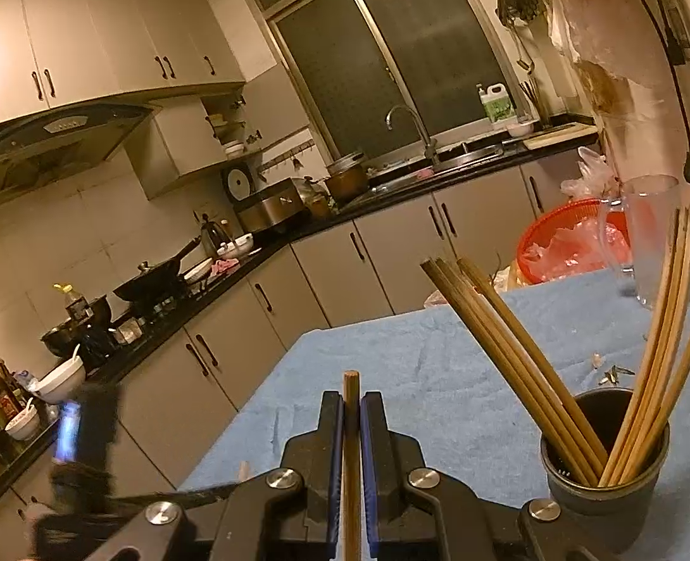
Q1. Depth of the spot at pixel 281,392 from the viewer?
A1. 0.58 m.

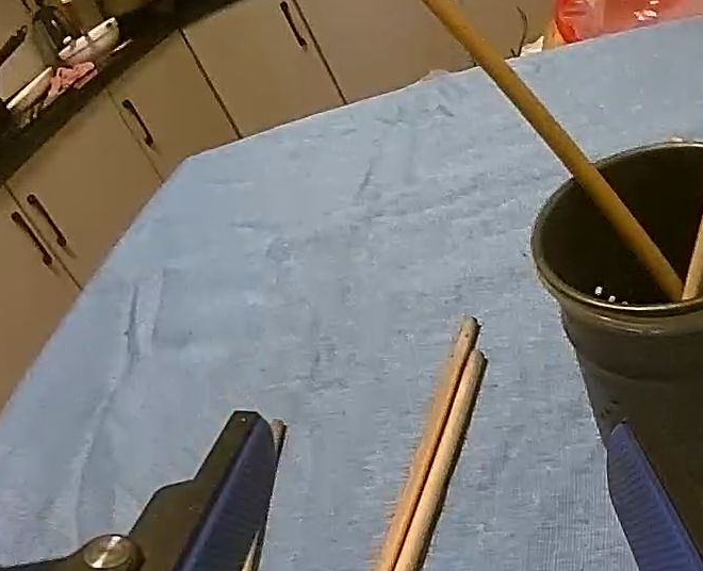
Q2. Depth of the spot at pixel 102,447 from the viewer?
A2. 0.38 m.

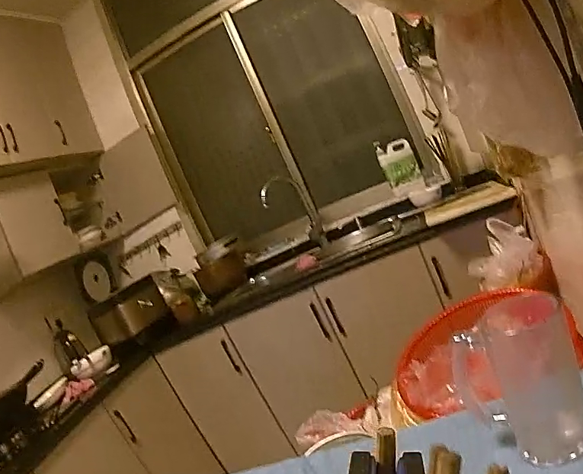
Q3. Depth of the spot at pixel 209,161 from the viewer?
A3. 2.22 m.

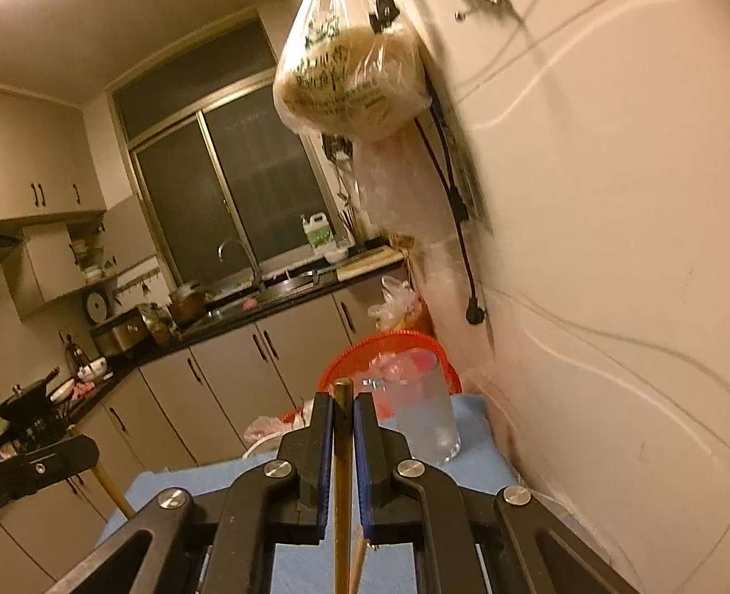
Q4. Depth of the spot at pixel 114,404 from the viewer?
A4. 1.17 m.

